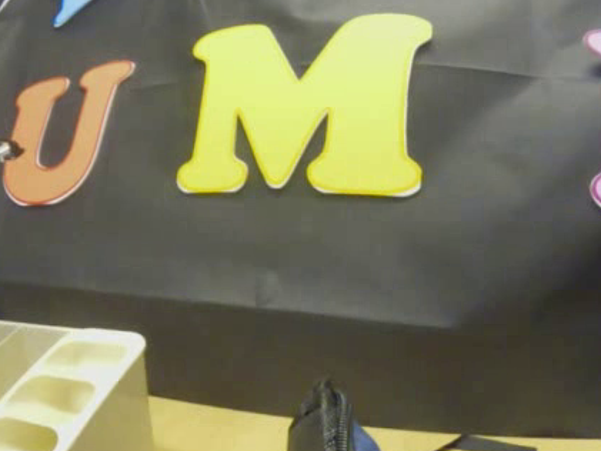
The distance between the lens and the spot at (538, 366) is 54.3 centimeters.
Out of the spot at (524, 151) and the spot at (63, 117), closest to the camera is the spot at (524, 151).
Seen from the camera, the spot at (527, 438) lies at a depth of 56.6 centimeters.
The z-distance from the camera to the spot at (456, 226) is 57.3 centimeters.
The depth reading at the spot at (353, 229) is 62.6 centimeters.
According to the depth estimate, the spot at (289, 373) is 65.1 centimeters from the camera.
